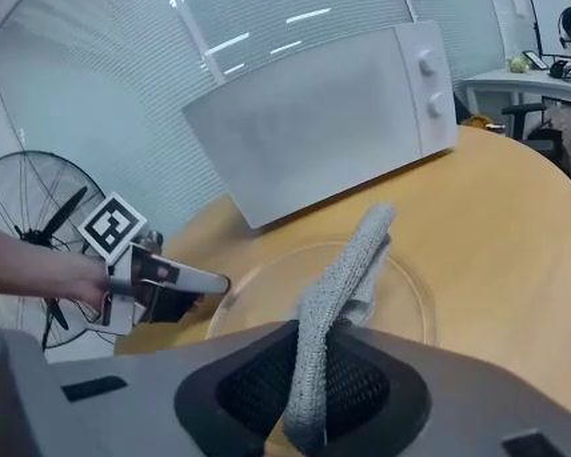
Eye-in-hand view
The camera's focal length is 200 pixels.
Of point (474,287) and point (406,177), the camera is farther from point (406,177).
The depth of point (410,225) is 24.2 cm.
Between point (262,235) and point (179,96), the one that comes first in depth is point (262,235).
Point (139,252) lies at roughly 21.1 cm from the camera.
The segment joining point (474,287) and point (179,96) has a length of 106.6 cm.
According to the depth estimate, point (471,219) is 19.5 cm from the camera.
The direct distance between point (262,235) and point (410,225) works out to 26.9 cm.
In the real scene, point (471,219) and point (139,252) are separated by 40.7 cm, point to point.
